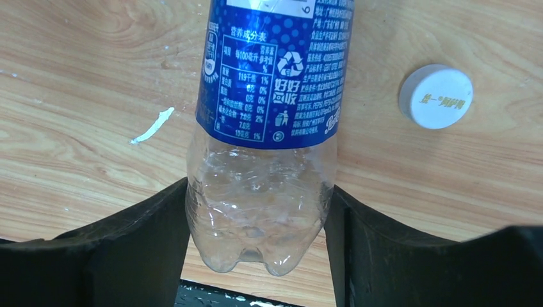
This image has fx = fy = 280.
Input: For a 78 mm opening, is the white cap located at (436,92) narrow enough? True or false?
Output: True
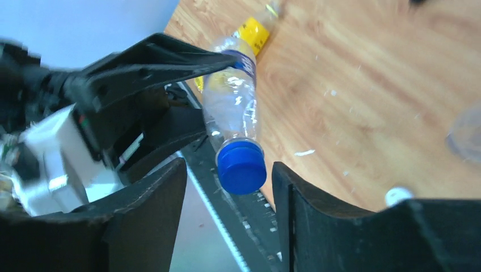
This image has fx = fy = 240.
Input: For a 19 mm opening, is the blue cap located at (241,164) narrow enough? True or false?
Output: False
